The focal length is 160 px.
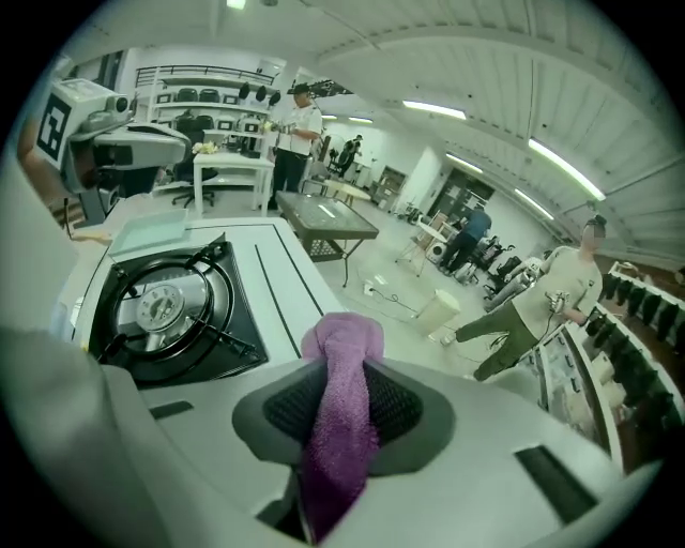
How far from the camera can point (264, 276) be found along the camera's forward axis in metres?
0.330

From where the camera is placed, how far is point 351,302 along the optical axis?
151.1 centimetres

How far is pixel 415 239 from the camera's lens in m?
3.777

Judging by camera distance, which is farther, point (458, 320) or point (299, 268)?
point (458, 320)

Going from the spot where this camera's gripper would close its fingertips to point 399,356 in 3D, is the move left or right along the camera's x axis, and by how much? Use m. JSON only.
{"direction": "right", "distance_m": 0.457}

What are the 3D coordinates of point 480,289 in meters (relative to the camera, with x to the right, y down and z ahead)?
(3.210, 0.290, 3.242)

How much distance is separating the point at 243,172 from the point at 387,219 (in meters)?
3.729

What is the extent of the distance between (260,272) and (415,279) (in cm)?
233.5

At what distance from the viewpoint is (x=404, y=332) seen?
146.8cm

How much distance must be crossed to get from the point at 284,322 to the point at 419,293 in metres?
2.099

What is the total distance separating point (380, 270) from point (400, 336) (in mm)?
970

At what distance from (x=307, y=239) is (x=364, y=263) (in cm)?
130.3

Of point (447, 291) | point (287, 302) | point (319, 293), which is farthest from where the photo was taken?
point (447, 291)

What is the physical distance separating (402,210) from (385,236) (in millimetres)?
2451

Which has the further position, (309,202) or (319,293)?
(309,202)

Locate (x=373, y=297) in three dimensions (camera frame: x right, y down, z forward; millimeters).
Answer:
(281, 207, 1685)

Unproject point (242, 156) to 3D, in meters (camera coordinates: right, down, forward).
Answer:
(-1.221, -1.420, 1.449)

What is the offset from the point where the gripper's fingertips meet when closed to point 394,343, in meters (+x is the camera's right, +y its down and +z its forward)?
(0.429, 0.524, 1.230)

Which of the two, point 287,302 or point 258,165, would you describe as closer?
point 287,302

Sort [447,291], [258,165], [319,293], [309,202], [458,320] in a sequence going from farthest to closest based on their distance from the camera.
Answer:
[447,291] → [458,320] → [258,165] → [309,202] → [319,293]

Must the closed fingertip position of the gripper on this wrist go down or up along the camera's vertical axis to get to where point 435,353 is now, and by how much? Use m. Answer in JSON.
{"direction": "down", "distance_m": 0.701}

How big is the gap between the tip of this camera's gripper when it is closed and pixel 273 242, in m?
0.403

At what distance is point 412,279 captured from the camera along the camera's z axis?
228.1 centimetres

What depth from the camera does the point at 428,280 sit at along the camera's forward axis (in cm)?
245.7

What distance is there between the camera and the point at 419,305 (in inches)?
73.59

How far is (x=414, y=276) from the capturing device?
237.9cm

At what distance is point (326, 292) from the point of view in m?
0.361
